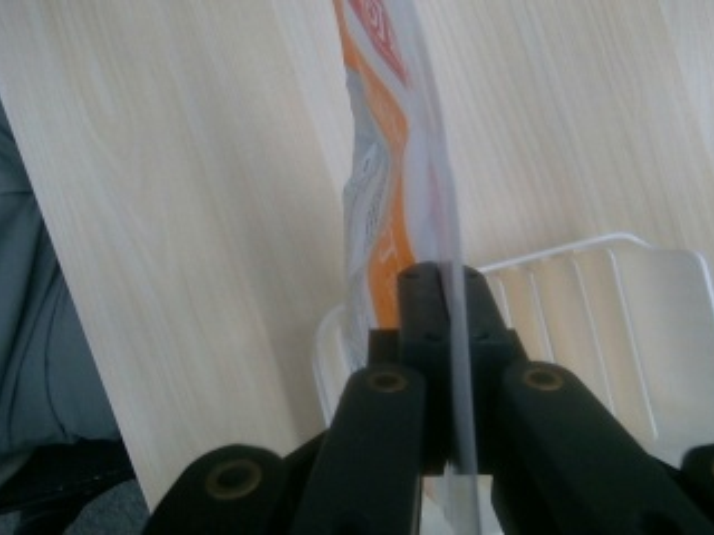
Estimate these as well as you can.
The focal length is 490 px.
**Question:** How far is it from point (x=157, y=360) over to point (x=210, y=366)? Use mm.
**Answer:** 36

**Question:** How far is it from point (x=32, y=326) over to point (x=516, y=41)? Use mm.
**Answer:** 431

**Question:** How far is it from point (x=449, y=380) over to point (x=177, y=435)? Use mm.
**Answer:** 309

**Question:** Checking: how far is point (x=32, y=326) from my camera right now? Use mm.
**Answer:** 392

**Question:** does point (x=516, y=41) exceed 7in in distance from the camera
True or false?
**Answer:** true

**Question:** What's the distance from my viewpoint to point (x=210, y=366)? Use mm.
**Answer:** 342

